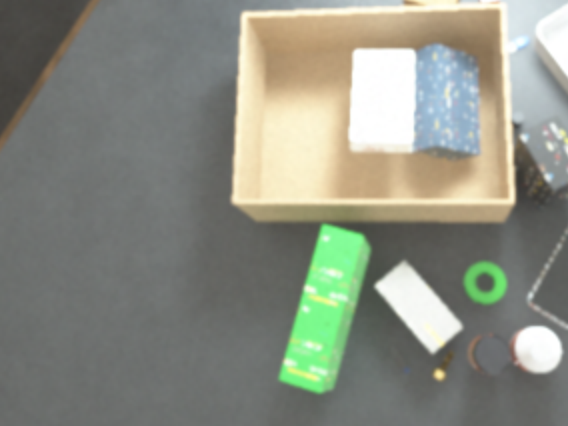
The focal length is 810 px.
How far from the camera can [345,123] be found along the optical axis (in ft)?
4.475

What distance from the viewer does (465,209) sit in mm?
1190

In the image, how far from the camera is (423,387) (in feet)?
4.199

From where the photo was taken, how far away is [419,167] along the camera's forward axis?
1.330 m

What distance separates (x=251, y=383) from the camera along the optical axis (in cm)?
132.7

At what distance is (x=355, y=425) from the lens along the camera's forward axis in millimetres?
1289

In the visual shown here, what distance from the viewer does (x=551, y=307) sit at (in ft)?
4.123

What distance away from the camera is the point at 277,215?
4.263ft

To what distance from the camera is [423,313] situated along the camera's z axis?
4.006 feet
